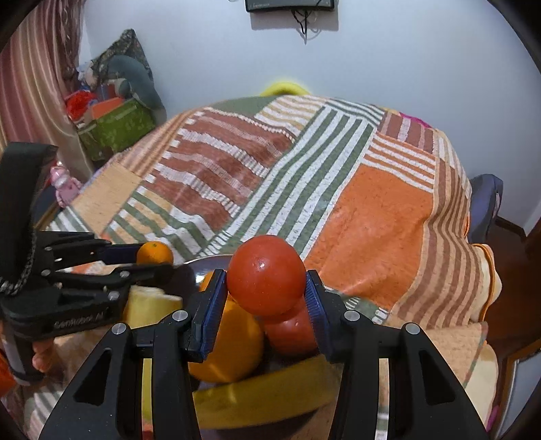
The tomato seen at x=266, y=275 lies at a distance from the plate seen at x=209, y=263 of about 124 mm.
Seen from the camera, the tomato seen at x=266, y=275 lies at a depth of 100 mm.
Along the camera's viewing axis, the yellow fruit seen at x=263, y=398 is 91 mm out.
The distance between the lens and the green box seen at x=116, y=130 is 951 mm.
The z-distance from the camera to the plate seen at x=209, y=263 is 207 mm.
The straight-line distance between the green box seen at x=116, y=130 and the small orange seen at x=154, y=253 is 1297 mm.
Between point x=320, y=49 and the small orange seen at x=154, y=253, the one closer to the camera is the small orange seen at x=154, y=253.
